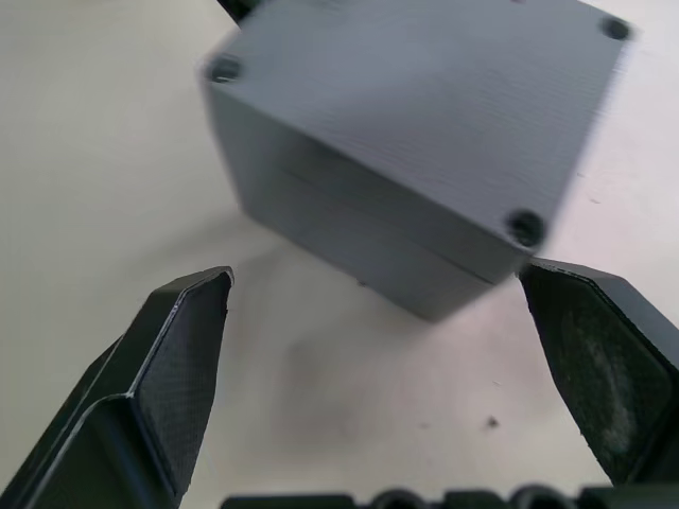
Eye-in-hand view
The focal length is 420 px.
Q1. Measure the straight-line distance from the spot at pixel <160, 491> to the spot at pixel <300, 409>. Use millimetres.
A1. 45

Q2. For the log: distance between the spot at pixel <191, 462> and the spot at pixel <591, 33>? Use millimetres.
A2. 123

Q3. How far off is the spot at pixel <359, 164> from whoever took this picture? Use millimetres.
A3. 77

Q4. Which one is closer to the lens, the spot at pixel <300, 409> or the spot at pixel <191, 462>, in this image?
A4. spot at pixel <191, 462>

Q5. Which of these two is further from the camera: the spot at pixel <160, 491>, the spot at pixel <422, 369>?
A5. spot at pixel <422, 369>

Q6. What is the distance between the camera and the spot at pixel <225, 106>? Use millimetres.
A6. 85

